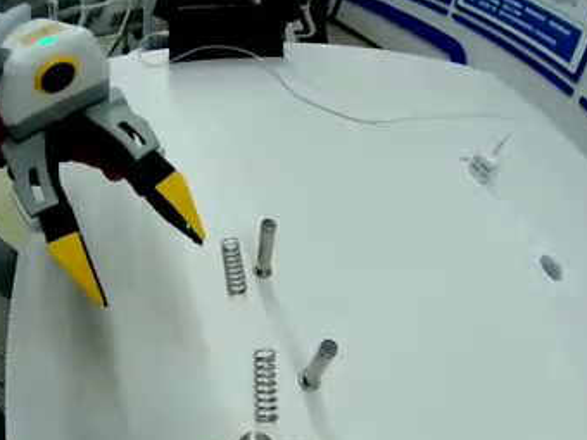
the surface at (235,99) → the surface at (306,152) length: 168 mm.
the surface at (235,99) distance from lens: 537 mm.
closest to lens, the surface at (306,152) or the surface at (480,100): The surface at (306,152).
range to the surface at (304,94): 582 mm.
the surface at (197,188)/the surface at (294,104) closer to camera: The surface at (197,188).
